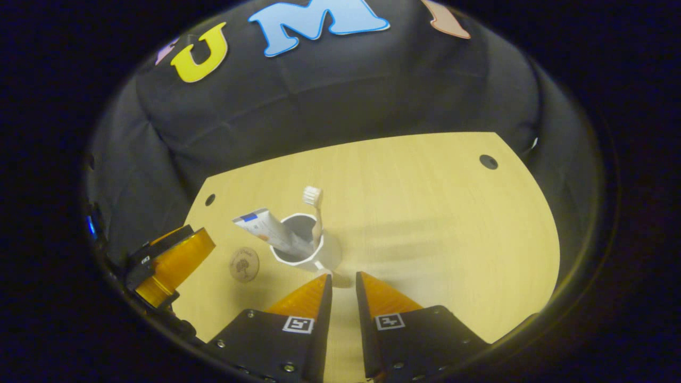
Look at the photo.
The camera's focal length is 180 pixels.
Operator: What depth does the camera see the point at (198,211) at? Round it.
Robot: 47 centimetres.
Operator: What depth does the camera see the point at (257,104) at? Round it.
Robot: 44 centimetres.
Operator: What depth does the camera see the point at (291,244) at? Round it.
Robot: 20 centimetres.
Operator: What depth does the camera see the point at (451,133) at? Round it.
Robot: 42 centimetres.
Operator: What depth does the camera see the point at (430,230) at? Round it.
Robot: 27 centimetres.
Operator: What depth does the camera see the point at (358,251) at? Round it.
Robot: 28 centimetres.
